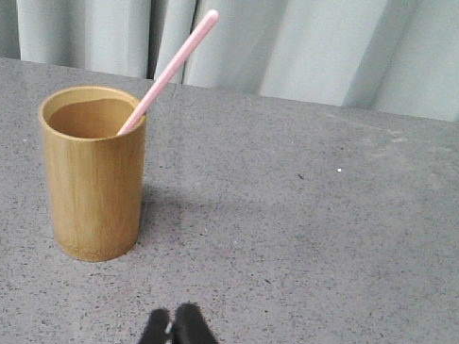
Suppose you stand behind the camera facing the same way. Which shoulder, right or left, is the bamboo holder at (93,165) closer to?

Left.

The bamboo holder at (93,165) lands on which side, left or right, if the image is flipped side-to-side?

Right.

